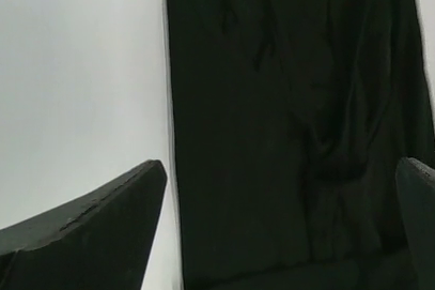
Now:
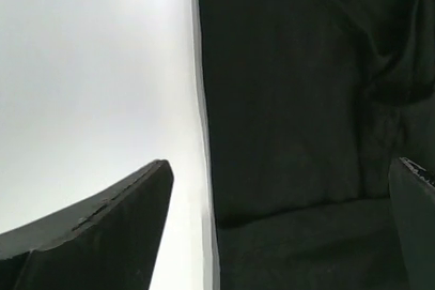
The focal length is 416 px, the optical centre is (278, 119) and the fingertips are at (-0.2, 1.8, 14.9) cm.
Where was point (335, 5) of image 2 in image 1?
[283, 103]
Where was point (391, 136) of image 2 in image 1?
[332, 210]
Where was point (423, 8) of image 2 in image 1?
[355, 102]
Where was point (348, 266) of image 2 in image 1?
out of view
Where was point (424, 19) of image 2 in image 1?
[357, 112]
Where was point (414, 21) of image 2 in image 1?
[348, 114]
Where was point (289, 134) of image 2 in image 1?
[247, 209]
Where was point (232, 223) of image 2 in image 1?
[198, 288]
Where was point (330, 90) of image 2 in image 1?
[281, 171]
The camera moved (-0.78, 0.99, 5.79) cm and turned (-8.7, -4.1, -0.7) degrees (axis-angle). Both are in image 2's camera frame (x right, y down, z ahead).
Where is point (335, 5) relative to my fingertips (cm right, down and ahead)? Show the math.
Match in image 1: (283, 103)
Lens distortion: small
With the camera's turn undone = (283, 103) rotated by (8.7, 4.1, 0.7) degrees = (314, 39)
Shift in y = 39 - 5 = 34 px
Pixels from centre = 39 - 119 = -80 px
Depth = (focal length · move down - pixels from centre · move ahead) / shift = (416 · 0.99 - (-80) · 5.79) / 34 = (411.84 - (-463.2)) / 34 = 875.04 / 34 = 25.7 cm
Right of the camera = (x - centre x) · depth / focal length = (335 - 278) · 25.7 / 416 = 3.5 cm
Down from the camera = (y - centre y) · depth / focal length = (5 - 119) · 25.7 / 416 = -7.0 cm
From the fingertips = (right, down, depth) - fingertips = (3.5, -7.0, 25.7) - (-0.2, 1.8, 14.9) = (3.7, -8.8, 10.8) cm
Between the fingers? no
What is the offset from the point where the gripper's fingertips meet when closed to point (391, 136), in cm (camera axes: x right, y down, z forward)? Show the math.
Match in image 1: (332, 210)
Lens distortion: small
With the camera's turn undone = (332, 210) rotated by (8.7, 4.1, 0.7) degrees = (360, 147)
Shift in x = 360 - 391 = -31 px
Pixels from centre = 360 - 278 = 82 px
Depth = (focal length · move right - pixels from centre · move ahead) / shift = (416 · (-0.78) - 82 · 5.79) / (-31) = (-324.48 - 474.78) / (-31) = -799.26 / (-31) = 25.8 cm
Right of the camera = (x - centre x) · depth / focal length = (391 - 278) · 25.8 / 416 = 7.0 cm
Down from the camera = (y - centre y) · depth / focal length = (136 - 119) · 25.8 / 416 = 1.1 cm
From the fingertips = (right, down, depth) - fingertips = (7.0, 1.1, 25.8) - (-0.2, 1.8, 14.9) = (7.2, -0.7, 10.9) cm
Between the fingers? no
